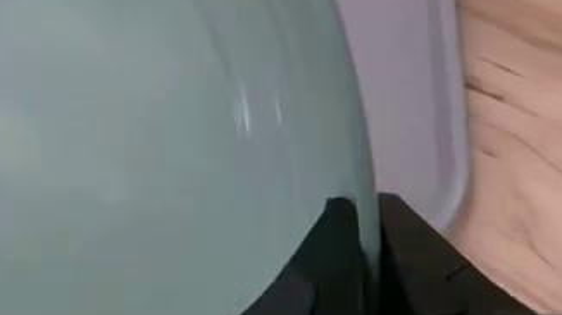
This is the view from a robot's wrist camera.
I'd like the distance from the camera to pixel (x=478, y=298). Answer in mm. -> It's 67 millimeters away.
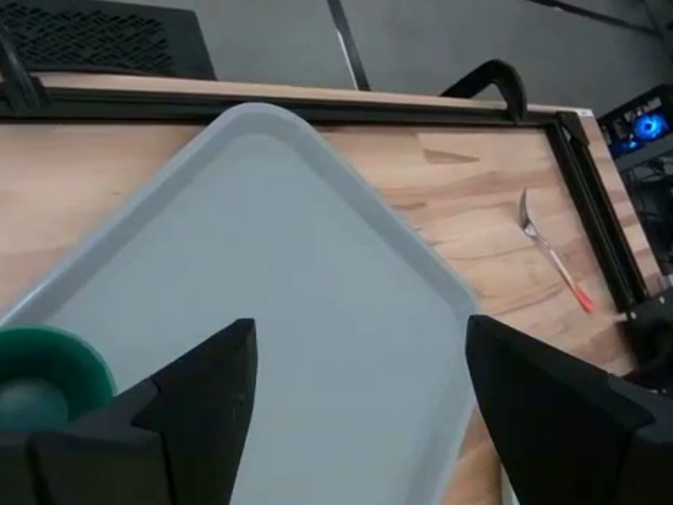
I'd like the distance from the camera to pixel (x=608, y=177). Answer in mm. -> It's 821 millimeters away.
